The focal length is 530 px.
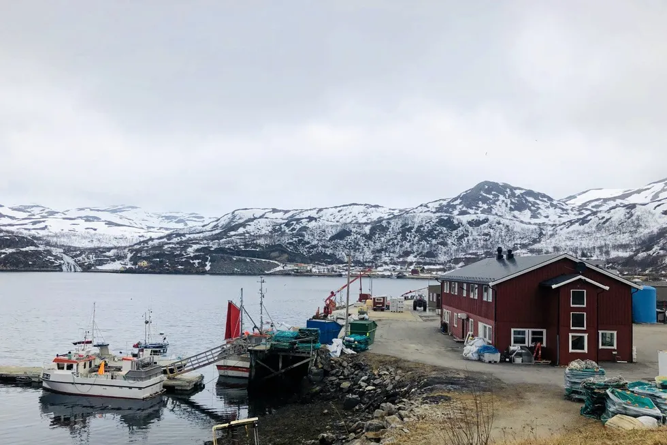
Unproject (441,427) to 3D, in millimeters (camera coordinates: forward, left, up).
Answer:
(17891, -3633, -6898)

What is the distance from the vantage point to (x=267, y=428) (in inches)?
1056

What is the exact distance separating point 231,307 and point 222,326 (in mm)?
33583

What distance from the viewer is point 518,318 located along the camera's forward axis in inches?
1260

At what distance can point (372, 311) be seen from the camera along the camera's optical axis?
2532 inches

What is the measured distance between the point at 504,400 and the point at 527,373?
21.3ft

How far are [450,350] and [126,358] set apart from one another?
2149cm

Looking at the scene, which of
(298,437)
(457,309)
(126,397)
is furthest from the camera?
(457,309)

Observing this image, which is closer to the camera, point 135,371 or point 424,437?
point 424,437

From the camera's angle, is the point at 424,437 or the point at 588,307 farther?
the point at 588,307

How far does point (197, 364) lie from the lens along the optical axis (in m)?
42.1

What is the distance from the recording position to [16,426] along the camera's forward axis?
2942 cm

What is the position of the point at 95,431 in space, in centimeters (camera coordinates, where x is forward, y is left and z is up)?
(2902, 1299, -1141)

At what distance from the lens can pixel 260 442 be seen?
24562 millimetres

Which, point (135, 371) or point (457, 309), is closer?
point (135, 371)

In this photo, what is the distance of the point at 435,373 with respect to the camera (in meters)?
27.5

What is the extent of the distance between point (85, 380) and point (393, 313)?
35.6 meters

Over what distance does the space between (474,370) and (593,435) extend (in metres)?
12.5

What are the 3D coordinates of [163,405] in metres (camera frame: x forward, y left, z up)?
(34.06, 10.93, -11.69)

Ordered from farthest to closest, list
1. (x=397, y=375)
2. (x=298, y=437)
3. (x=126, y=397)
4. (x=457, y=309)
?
(x=457, y=309) > (x=126, y=397) > (x=397, y=375) > (x=298, y=437)

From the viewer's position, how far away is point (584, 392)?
19406 mm

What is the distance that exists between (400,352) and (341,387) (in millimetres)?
5841

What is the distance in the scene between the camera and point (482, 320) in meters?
35.1
